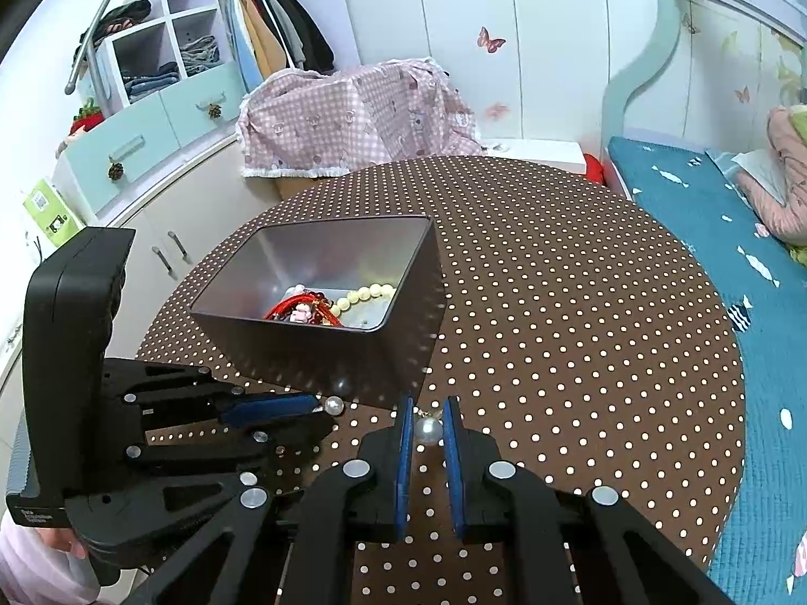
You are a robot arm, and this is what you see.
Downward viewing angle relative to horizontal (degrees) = 42
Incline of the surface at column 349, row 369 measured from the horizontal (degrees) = 88
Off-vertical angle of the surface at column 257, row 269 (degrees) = 1
